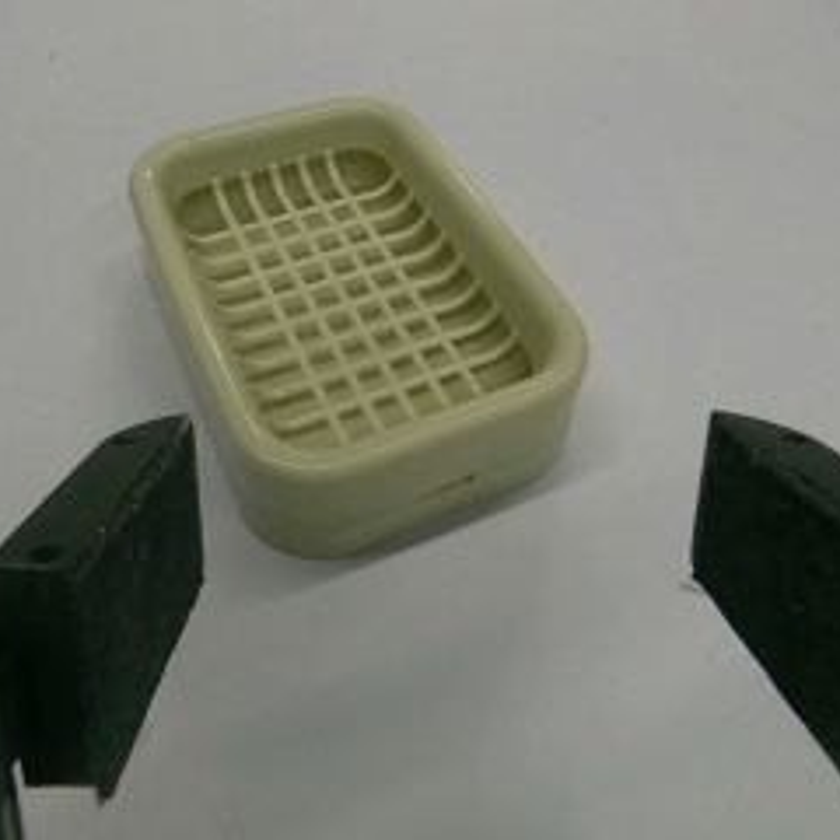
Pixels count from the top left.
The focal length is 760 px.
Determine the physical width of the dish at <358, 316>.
About 0.086 m.

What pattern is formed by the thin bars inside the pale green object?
A crisscross grid

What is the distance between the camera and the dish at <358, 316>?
About 0.195 m.

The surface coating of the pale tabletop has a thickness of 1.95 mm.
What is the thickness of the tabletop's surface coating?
The tabletop's surface coating is 1.95 mm thick.

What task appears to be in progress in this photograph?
A gripper with open jaws appears to be approaching a soap dish in order to grasp it.

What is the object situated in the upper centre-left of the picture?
It is a pale green soap dish with a slatted insert.

